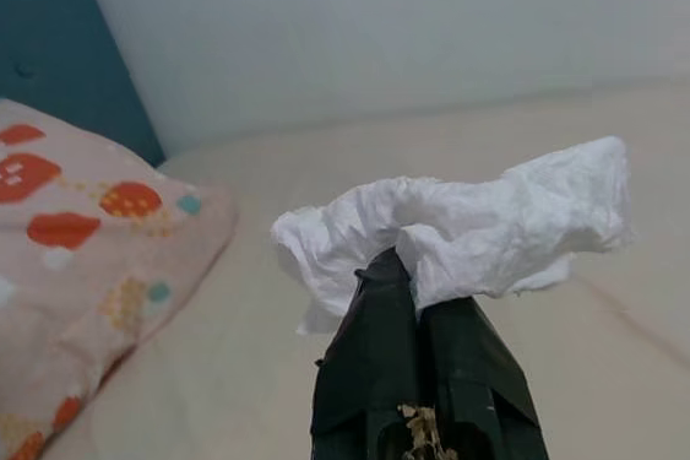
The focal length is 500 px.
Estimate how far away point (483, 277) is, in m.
0.08
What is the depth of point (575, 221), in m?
0.09
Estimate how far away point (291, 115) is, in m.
0.94
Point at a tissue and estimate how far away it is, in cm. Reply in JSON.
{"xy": [481, 226], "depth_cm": 8.6}
